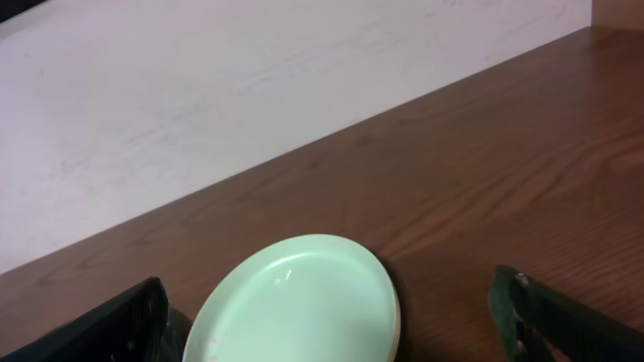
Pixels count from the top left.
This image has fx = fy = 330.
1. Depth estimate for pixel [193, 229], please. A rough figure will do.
52 cm
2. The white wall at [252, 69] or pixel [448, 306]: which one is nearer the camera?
pixel [448, 306]
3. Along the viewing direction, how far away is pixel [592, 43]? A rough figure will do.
53 cm
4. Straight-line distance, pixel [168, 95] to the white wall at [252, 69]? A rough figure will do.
15 cm
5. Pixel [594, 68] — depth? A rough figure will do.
47 cm
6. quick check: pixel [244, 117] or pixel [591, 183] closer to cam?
pixel [591, 183]
